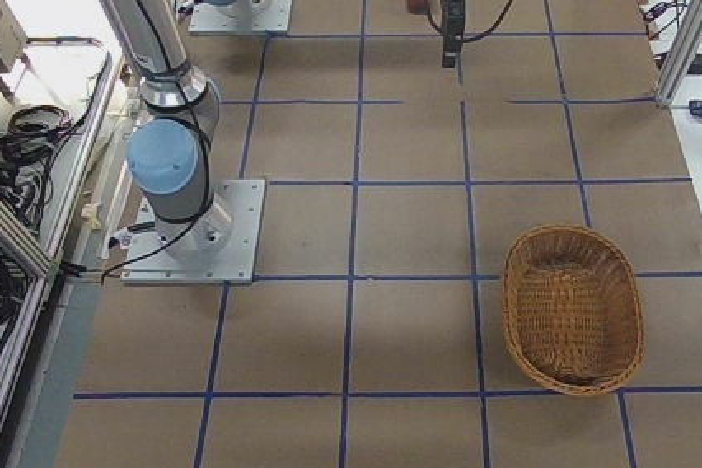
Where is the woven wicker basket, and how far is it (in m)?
(572, 294), 1.141 m
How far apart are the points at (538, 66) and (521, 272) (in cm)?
63.2
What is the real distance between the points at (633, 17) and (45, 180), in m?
1.994
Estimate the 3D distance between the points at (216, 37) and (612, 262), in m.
1.131
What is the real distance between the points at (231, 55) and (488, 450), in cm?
114.9
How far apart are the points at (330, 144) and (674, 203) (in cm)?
75.3
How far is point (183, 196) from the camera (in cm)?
106.8
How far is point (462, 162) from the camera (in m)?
1.330
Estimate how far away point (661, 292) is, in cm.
115.9
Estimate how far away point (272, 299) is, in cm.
116.0
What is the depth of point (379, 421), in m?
1.040
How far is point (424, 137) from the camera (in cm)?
136.6
